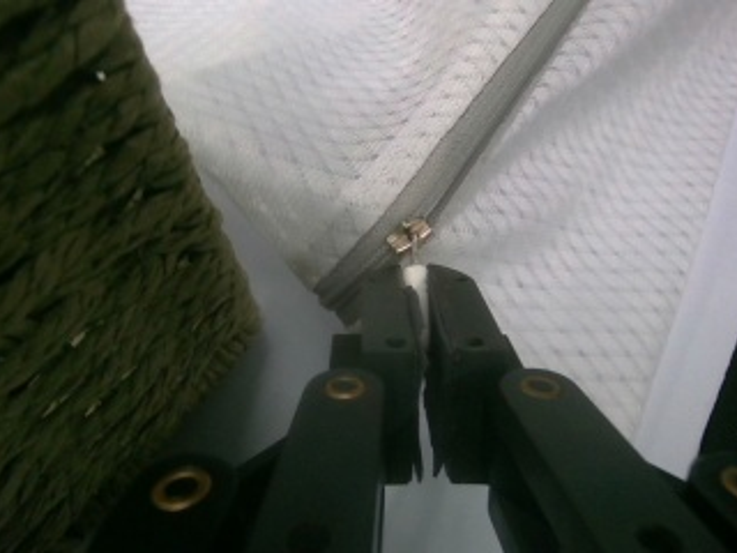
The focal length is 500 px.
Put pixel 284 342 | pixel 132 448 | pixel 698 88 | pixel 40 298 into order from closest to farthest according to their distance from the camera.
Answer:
pixel 40 298 < pixel 132 448 < pixel 284 342 < pixel 698 88

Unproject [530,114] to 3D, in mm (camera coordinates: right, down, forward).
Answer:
(48, -48, 147)

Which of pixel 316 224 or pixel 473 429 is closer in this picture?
pixel 473 429

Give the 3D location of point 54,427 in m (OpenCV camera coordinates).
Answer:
(-0.052, 0.025, 0.082)

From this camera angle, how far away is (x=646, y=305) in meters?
0.15

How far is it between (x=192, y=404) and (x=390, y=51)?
0.12m

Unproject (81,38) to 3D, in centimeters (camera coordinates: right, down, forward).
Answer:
(-2.8, -2.3, 4.8)

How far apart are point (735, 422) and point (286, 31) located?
242mm

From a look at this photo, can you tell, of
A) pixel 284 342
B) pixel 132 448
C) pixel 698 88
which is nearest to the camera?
pixel 132 448

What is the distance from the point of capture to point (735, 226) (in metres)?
0.17

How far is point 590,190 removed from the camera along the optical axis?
0.16m

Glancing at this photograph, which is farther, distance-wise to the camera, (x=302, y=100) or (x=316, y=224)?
(x=302, y=100)

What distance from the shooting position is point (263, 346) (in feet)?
0.46

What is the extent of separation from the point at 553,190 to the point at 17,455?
14.4 centimetres

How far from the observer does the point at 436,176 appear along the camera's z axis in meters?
0.12

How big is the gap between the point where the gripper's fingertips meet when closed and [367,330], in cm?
3.0

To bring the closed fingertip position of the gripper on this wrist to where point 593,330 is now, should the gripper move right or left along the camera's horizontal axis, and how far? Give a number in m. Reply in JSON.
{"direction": "right", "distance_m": 0.054}

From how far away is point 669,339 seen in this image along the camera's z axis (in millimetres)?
146

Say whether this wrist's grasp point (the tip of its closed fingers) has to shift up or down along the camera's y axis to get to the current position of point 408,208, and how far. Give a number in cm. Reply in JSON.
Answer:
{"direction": "up", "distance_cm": 2.3}

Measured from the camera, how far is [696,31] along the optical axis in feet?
0.62

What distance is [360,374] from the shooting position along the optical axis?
3.01 inches

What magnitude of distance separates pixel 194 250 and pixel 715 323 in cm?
15.0

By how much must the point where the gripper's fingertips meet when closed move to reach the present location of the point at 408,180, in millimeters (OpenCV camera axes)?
(0, -29, 0)

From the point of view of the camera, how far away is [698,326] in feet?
0.49

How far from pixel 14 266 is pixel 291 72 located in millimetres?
125

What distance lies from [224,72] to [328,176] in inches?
2.79

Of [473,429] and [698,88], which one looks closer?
[473,429]
